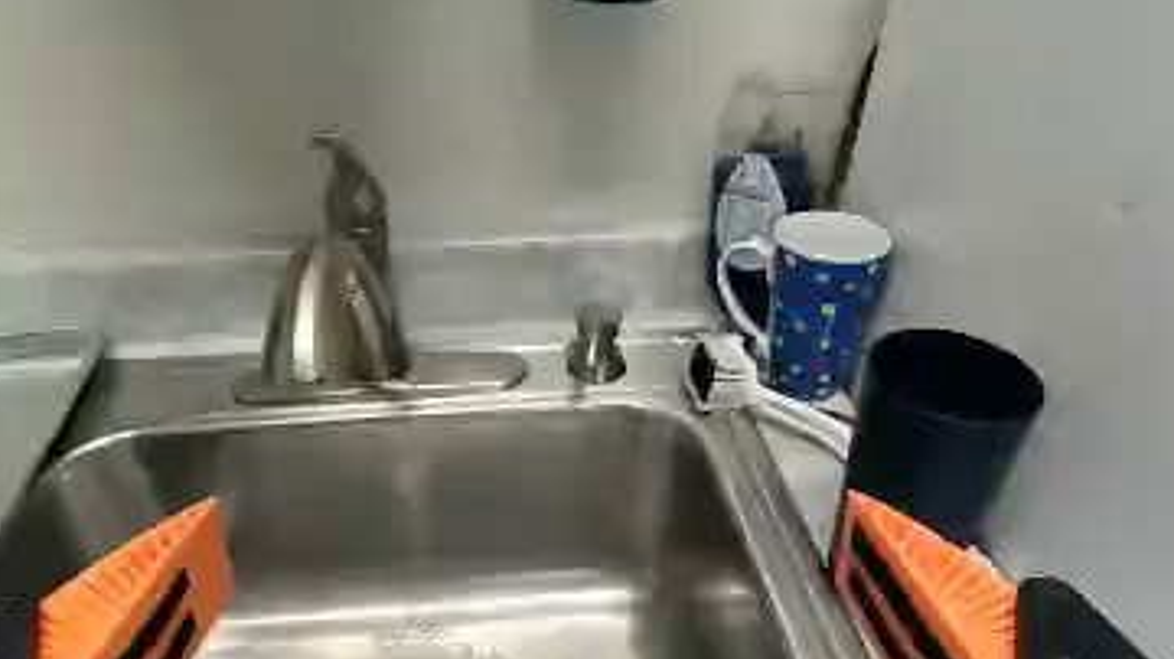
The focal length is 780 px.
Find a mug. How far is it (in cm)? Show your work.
Location: (826, 256)
Endpoints: (769, 361), (822, 210)
Size in pixels = sqrt((822 - 769)^2 + (361 - 210)^2) = 160 px
True size: about 13.1 cm
Distance from the camera = focal length * true size / size in pixels = 780 * 13.1 / 160 = 63.9 cm
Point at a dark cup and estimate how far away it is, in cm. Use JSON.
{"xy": [940, 477], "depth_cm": 41.3}
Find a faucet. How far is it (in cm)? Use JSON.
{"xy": [334, 331], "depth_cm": 44.2}
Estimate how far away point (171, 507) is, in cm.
67.4
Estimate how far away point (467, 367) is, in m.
0.706
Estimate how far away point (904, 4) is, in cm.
57.9
